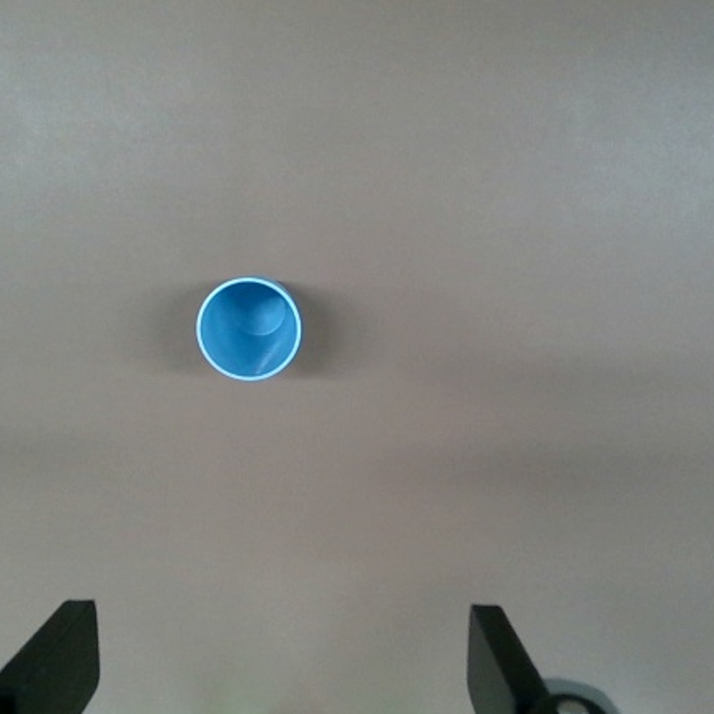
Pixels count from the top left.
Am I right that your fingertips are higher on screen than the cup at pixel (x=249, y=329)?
No.
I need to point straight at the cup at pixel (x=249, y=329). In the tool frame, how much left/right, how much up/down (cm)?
Move 6.0 centimeters left and 6.5 centimeters up.
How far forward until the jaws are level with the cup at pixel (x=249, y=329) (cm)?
About 42.1 centimeters, forward only.
